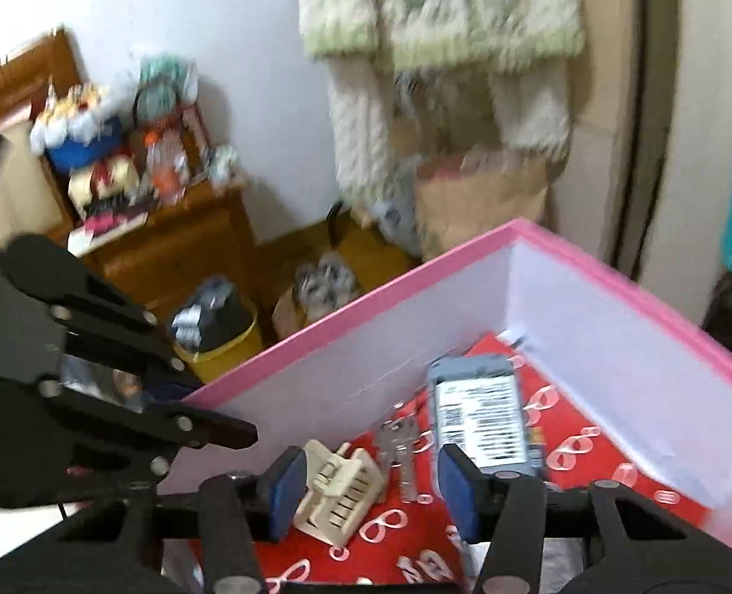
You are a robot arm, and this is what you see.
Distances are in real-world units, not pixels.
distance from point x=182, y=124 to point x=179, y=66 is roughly 167 mm
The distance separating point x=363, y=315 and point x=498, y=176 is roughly 830 mm.
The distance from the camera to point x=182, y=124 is 1056 mm.
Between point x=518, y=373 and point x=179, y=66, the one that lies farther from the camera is point x=179, y=66.
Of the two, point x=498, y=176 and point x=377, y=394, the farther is point x=498, y=176.
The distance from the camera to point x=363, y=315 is 236 mm.
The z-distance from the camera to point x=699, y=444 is 190 mm.
